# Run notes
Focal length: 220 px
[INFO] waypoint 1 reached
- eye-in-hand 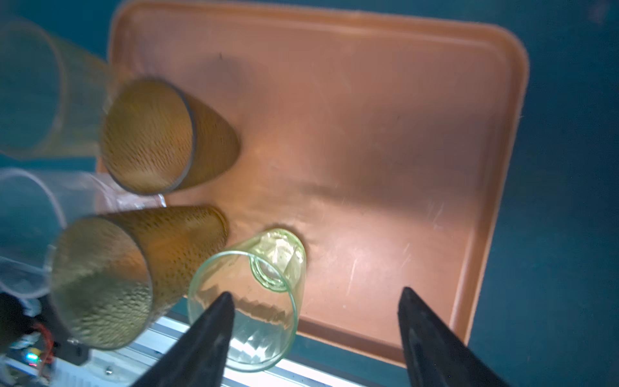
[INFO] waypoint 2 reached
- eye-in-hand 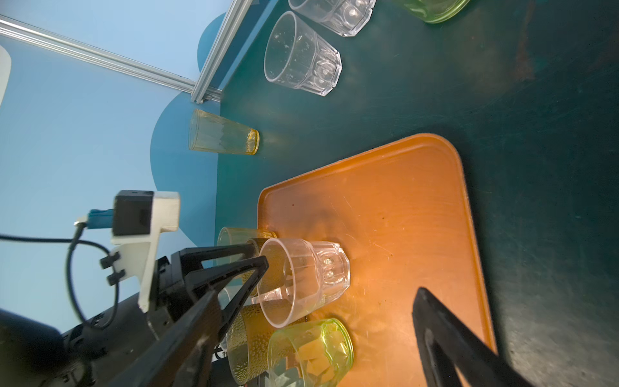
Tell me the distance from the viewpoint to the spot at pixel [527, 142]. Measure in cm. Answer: 16.0 cm
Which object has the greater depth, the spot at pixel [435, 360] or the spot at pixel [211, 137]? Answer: the spot at pixel [211, 137]
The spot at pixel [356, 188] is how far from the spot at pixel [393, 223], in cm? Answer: 6.3 cm
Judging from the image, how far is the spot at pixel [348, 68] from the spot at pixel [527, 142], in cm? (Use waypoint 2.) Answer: 22.5 cm
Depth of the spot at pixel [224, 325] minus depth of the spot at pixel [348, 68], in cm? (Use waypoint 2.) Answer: -11.9 cm
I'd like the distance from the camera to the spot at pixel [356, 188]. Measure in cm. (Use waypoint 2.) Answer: 27.6 cm
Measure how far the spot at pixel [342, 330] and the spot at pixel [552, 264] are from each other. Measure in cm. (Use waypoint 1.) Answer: 18.2 cm
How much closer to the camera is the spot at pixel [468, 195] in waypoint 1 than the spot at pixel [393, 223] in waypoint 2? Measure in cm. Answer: 4.8 cm
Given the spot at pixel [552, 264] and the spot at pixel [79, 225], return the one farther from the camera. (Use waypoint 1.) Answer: the spot at pixel [552, 264]
